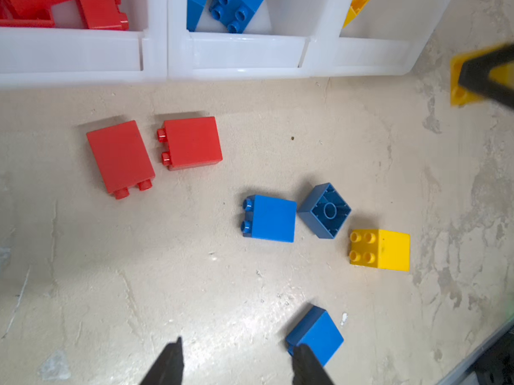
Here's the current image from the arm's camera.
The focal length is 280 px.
1. An arm moving in from the image's right side grabs the first object it reaches horizontally. Which is it, the small yellow lego located at (381, 248) or the yellow brick located at (511, 74)?
the yellow brick
2. Which direction, left or right, must x grow across the image so that the yellow brick located at (511, 74) gets a larger x than the small yellow lego located at (381, 248)?
right
3. In pixel coordinates with the origin at the top-left and y increasing downward, which has the smaller y value: the yellow brick located at (511, 74) or the small yellow lego located at (381, 248)?
the yellow brick
